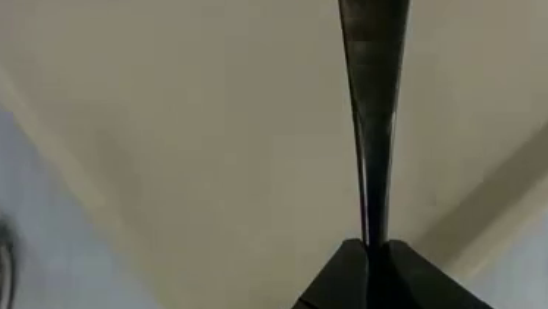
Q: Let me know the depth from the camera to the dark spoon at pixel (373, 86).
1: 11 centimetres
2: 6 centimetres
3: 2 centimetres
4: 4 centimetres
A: 1
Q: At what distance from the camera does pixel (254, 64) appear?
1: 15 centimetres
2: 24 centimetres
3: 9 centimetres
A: 2
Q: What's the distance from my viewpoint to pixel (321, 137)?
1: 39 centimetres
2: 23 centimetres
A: 2
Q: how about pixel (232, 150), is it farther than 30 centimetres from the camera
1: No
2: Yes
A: 1
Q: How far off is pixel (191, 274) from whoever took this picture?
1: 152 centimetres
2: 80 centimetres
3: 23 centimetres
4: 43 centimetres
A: 3
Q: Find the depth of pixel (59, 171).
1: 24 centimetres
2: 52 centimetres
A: 1
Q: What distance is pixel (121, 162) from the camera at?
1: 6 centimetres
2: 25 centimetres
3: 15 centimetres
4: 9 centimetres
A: 2
